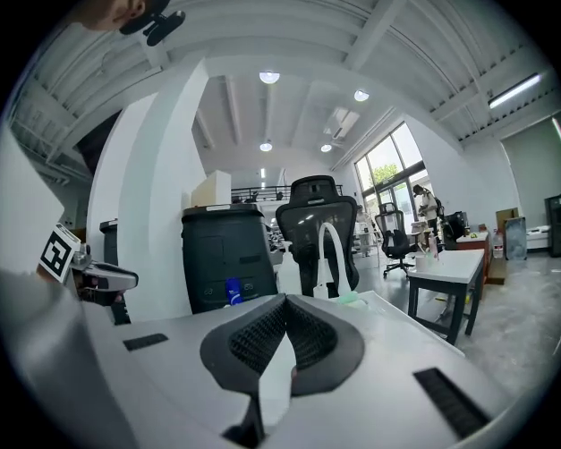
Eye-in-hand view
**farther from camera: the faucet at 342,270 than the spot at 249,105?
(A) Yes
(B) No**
B

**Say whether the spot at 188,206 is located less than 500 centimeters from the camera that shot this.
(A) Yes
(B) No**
A

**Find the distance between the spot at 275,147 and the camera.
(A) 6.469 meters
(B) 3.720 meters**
A

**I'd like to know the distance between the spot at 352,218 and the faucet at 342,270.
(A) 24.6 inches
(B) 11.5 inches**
A

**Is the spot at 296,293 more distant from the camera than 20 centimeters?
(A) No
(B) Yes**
B

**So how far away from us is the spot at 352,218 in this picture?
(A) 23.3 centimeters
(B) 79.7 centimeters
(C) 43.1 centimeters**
B

